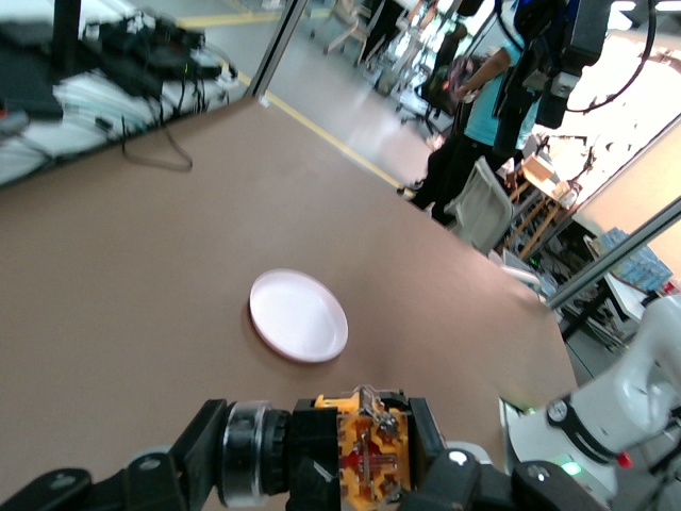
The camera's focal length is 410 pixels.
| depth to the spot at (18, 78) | 75.5 centimetres |
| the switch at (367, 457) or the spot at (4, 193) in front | the switch at (367, 457) |
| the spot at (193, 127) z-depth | 99.9 centimetres |
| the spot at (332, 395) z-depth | 66.4 centimetres |
